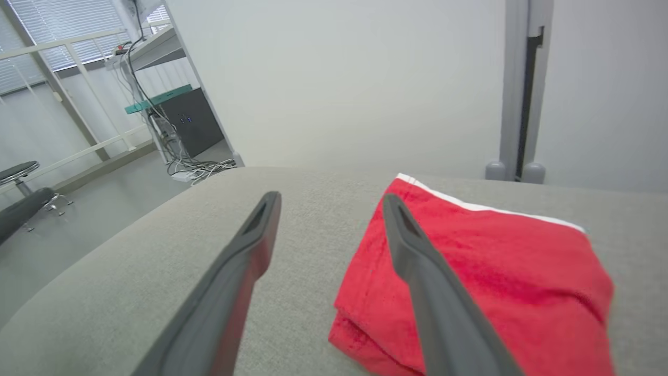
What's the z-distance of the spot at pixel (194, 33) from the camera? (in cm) 88.2 centimetres.
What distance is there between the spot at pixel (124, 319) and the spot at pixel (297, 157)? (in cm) 72.2 centimetres.
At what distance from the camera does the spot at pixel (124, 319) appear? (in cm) 27.2 centimetres.
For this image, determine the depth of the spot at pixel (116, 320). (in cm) 27.5 centimetres.
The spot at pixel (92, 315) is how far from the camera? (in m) 0.292 metres.
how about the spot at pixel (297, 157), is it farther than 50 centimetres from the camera Yes.
